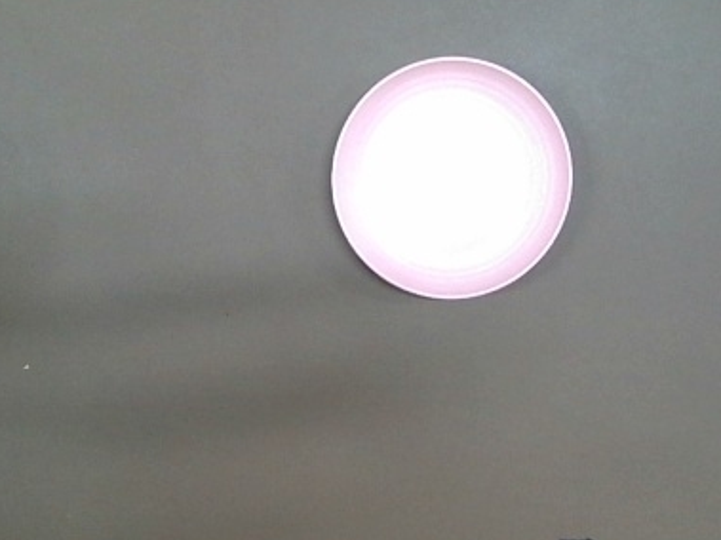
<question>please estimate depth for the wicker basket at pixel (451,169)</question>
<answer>I can't find the wicker basket in this picture.</answer>
